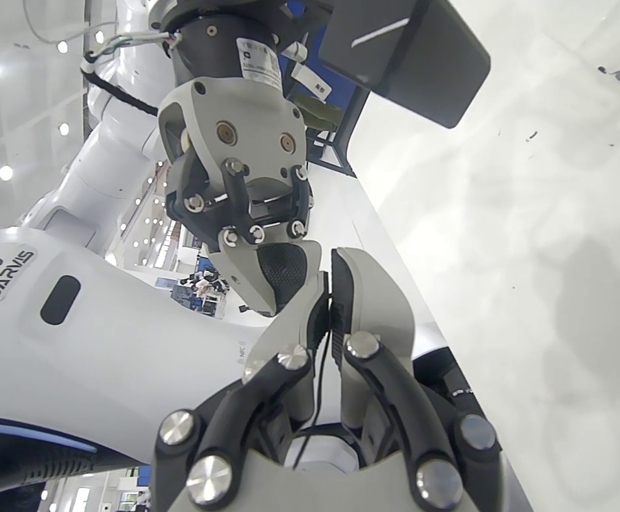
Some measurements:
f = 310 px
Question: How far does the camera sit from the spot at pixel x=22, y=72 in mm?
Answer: 3588 mm.

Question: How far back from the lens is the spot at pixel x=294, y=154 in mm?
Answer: 174 mm.

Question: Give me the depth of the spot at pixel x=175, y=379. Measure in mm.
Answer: 375 mm.

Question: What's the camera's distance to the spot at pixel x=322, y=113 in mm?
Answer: 1808 mm.

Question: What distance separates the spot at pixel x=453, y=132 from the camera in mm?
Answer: 390 mm.

